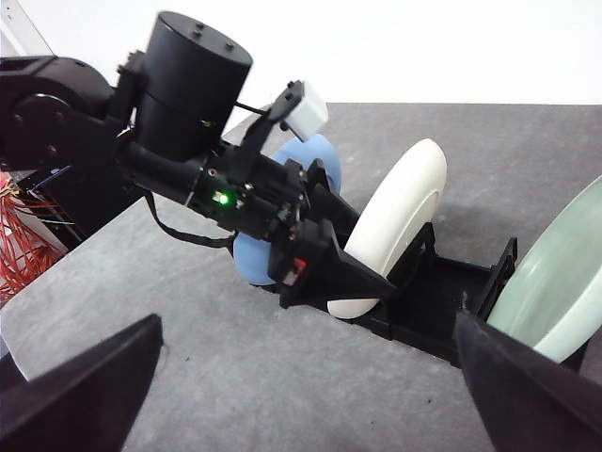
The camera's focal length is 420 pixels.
So how far away from us is point x=286, y=285 in this picture?

31.2 cm

Estimate the real-world distance between point x=194, y=200 and point x=352, y=63.

66.8 cm

Could you figure out which of point x=368, y=171 and point x=352, y=63 is farther away?

point x=352, y=63

Find which of point x=194, y=200 and point x=489, y=71 lies farther from the camera.

point x=489, y=71

